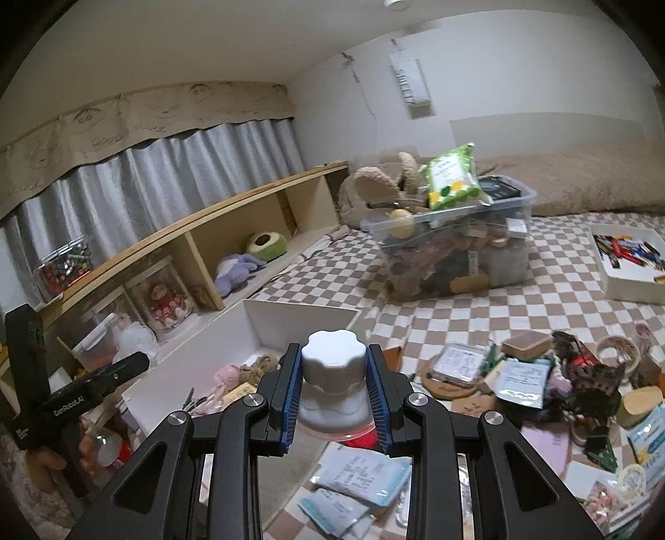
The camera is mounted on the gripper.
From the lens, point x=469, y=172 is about 0.39 meters away.
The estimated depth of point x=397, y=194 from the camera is 0.48 meters.
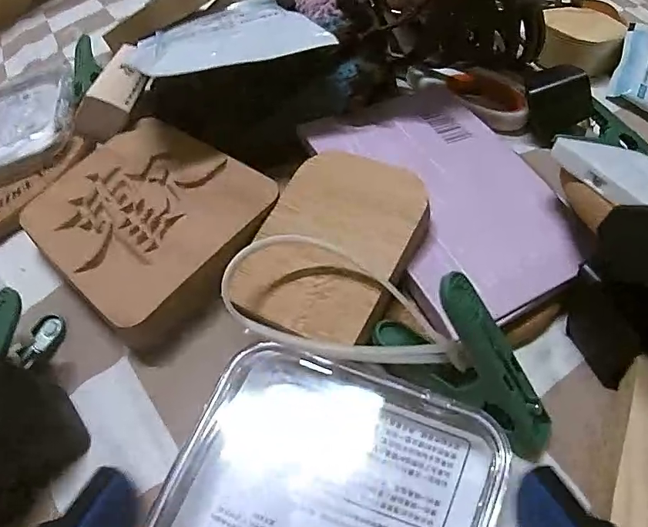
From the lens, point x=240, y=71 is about 0.16 meters away.
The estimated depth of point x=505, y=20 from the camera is 0.18 meters.
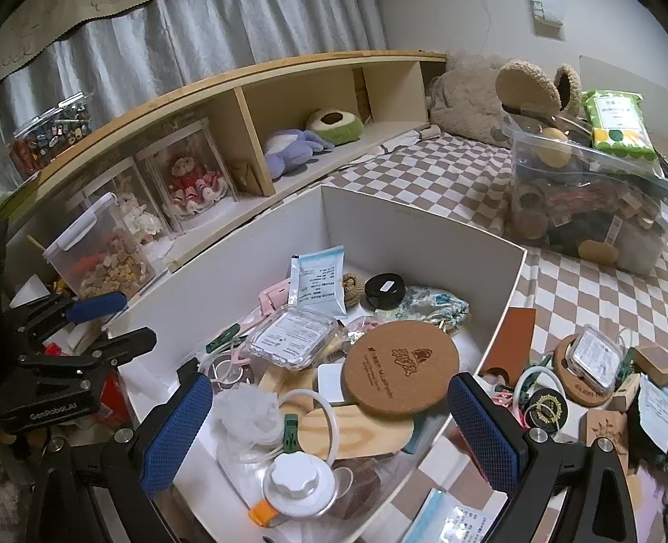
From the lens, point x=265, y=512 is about 0.14 meters away.
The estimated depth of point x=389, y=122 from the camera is 0.97 meters.
